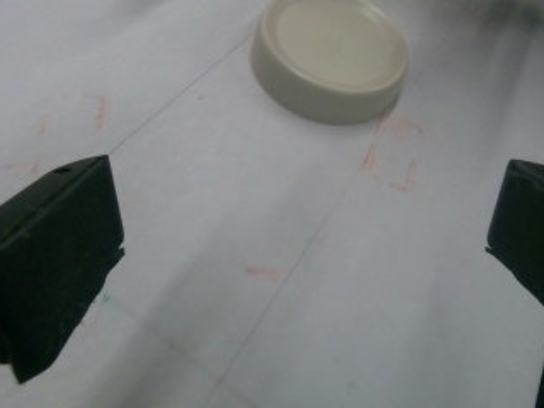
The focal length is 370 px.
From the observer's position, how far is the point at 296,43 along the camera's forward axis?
18.9 cm

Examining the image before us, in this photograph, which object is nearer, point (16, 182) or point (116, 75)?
point (16, 182)

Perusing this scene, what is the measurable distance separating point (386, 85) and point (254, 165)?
3.12 inches

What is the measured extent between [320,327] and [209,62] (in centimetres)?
14.3

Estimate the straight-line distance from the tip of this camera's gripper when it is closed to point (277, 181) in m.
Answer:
0.061

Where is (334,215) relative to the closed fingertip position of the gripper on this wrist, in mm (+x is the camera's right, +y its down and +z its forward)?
(20, 10, 58)

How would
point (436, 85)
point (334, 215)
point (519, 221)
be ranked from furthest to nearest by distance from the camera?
point (436, 85) → point (334, 215) → point (519, 221)

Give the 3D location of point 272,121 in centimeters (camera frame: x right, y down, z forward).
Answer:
(0.1, -4.1, 18.4)

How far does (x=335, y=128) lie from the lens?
7.44 inches

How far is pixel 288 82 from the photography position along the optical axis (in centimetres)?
18.1

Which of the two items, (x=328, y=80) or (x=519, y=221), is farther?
(x=328, y=80)

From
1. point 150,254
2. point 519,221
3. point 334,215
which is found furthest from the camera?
point 334,215

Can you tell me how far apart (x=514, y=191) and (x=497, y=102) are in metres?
0.179

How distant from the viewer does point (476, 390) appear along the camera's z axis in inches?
5.61

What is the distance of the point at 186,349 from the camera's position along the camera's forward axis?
0.432ft

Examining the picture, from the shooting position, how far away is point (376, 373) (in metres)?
0.139

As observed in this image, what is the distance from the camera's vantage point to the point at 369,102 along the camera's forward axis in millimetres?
184

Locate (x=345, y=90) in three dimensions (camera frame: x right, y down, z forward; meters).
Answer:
(0.036, -0.055, 0.177)

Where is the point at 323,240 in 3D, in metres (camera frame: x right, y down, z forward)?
(0.023, 0.016, 0.159)

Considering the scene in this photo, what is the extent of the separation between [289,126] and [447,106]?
3.93 inches

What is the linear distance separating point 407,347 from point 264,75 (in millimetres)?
143

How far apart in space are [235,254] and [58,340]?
85 millimetres

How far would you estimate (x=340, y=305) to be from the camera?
0.489 ft

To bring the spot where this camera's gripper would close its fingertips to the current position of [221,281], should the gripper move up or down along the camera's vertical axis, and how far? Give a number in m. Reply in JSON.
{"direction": "down", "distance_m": 0.035}

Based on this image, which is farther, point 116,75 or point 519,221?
point 116,75

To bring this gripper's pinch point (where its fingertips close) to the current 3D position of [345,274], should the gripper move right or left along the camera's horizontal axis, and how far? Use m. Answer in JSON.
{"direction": "right", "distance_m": 0.023}

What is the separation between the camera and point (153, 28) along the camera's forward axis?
0.199m
